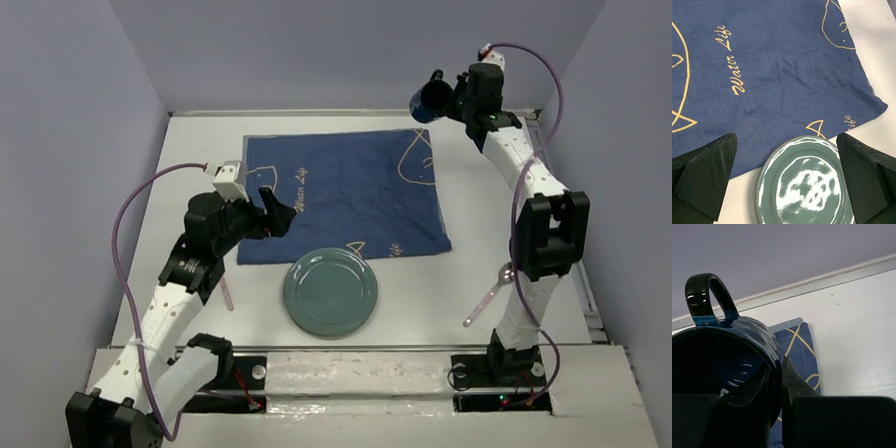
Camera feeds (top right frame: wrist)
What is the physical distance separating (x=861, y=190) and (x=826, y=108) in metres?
0.334

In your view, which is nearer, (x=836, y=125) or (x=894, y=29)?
(x=836, y=125)

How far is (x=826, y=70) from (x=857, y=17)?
0.929 ft

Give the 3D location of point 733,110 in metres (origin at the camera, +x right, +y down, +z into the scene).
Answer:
(-0.090, -0.002, 0.331)

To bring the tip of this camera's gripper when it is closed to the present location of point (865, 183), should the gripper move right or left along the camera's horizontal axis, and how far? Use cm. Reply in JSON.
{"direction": "right", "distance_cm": 3.9}

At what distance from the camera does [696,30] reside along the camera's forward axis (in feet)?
1.155

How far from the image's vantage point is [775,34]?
0.417 metres

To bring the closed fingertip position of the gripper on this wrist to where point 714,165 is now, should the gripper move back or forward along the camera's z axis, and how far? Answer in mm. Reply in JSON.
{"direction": "back", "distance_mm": 39}

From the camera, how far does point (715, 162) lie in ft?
0.368

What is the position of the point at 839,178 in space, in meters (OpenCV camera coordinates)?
(0.118, 0.142, 0.379)

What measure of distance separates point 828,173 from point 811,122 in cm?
11.2

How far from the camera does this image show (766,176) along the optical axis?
1.035 ft

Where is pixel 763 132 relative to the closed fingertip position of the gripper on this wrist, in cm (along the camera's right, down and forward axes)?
(-4.0, 2.0, 19.6)

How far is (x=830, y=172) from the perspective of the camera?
1.234 ft

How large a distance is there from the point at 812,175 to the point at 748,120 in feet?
0.542

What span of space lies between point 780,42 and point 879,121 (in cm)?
33.4

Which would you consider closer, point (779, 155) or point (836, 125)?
point (779, 155)

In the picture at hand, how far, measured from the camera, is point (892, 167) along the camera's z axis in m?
0.072

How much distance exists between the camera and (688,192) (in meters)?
0.084

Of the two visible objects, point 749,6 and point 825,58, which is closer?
point 749,6

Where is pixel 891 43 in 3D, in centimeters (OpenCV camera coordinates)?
(38.2, -24.6, 62.8)

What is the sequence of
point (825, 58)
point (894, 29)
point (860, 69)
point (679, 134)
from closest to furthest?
point (679, 134) < point (825, 58) < point (860, 69) < point (894, 29)

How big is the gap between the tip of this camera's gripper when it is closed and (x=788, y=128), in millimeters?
221

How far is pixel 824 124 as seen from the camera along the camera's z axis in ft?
1.337

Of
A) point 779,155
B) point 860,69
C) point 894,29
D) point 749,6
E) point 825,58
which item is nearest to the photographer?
point 779,155

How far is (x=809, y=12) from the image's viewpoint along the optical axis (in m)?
0.492

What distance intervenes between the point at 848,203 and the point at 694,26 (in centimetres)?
46.3
